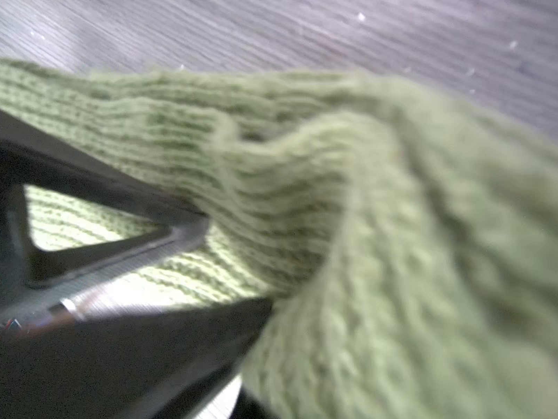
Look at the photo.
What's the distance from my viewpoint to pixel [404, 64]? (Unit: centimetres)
7.2cm.
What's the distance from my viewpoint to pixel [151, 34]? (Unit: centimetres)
10.8cm.
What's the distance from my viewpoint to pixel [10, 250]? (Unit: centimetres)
6.7cm.
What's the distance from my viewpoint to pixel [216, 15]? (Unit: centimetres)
9.3cm.
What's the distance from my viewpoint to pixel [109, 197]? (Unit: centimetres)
7.5cm.
